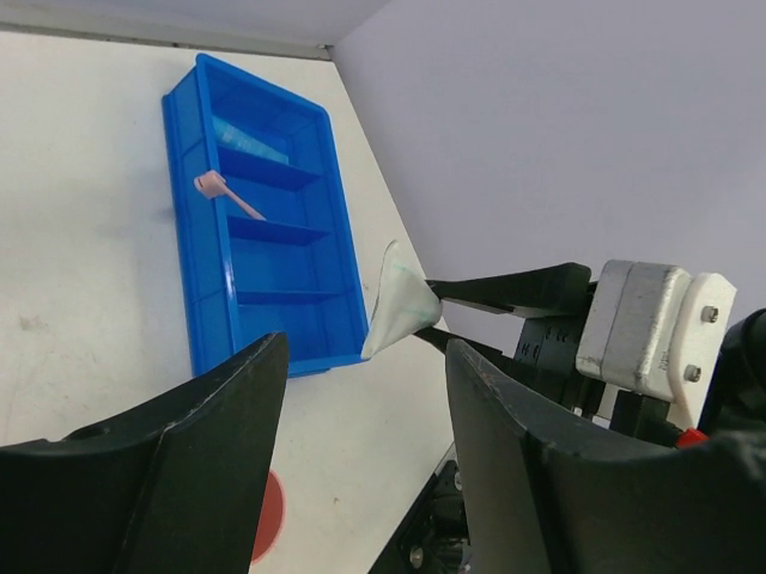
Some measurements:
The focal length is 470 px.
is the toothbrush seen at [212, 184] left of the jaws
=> Yep
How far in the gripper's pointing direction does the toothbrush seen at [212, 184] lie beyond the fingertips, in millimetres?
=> That'd be 271 millimeters.
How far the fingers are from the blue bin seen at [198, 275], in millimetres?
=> Estimated at 384 millimeters.
